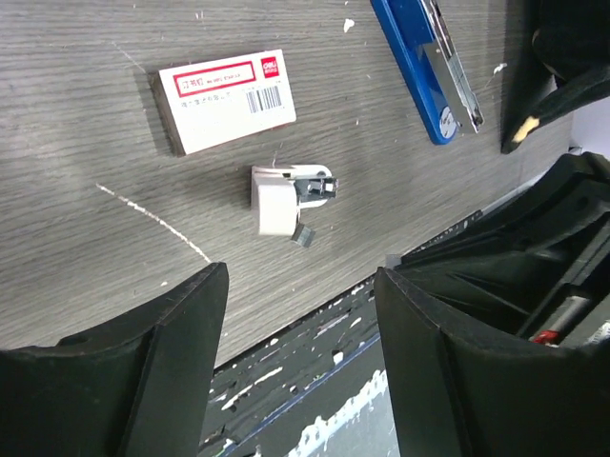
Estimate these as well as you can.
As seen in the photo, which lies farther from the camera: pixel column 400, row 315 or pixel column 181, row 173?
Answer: Pixel column 181, row 173
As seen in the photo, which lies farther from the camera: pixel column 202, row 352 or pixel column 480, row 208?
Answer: Pixel column 480, row 208
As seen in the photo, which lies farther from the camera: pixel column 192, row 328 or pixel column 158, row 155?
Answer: Pixel column 158, row 155
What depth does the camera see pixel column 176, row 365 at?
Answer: ~3.7 in
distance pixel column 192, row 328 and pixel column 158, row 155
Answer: ~4.2 in
